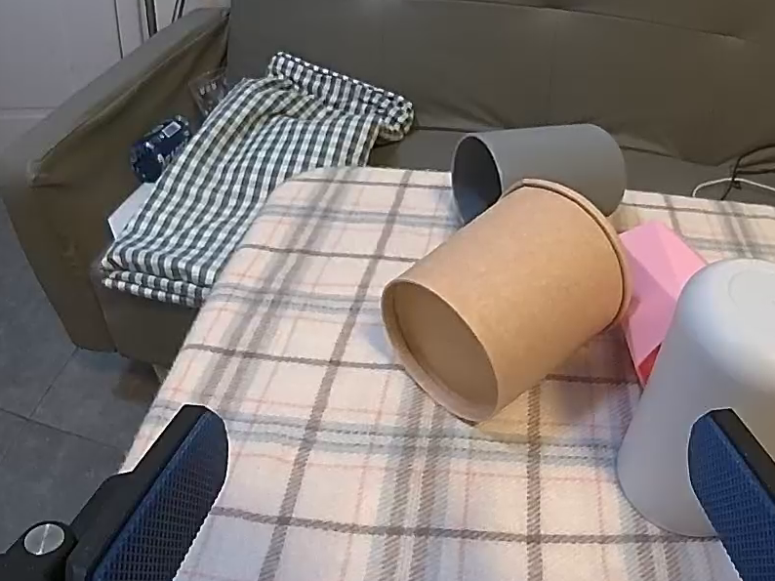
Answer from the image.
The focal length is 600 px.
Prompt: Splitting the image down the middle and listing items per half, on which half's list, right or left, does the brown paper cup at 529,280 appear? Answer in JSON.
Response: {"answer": "right"}

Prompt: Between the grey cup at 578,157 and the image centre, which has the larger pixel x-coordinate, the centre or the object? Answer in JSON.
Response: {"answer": "the object"}

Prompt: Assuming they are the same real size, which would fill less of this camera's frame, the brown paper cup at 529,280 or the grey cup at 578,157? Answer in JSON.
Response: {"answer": "the grey cup"}

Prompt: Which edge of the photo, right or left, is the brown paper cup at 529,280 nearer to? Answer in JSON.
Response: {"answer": "right"}

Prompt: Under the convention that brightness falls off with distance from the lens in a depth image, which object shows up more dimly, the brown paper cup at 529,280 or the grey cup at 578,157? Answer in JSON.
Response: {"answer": "the grey cup"}

